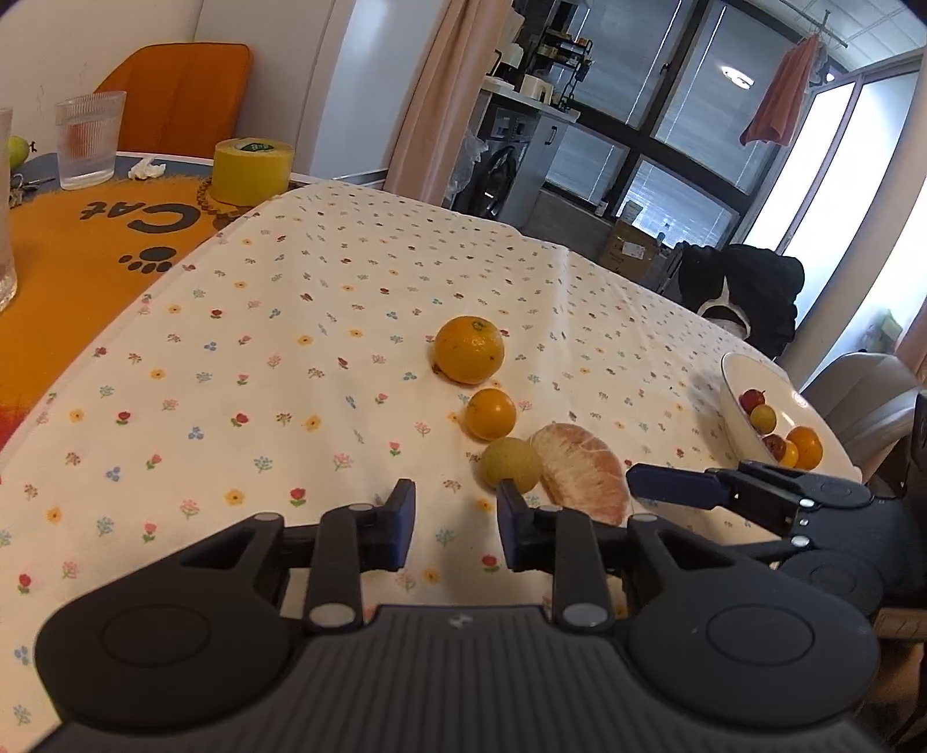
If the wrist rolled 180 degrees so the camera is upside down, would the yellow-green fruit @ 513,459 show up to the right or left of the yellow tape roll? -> Left.
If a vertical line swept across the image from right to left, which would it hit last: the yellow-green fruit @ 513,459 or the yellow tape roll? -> The yellow tape roll.
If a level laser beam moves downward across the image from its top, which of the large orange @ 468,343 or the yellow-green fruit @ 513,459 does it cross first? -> The large orange.
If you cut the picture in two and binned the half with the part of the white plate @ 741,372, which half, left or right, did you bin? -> Right.
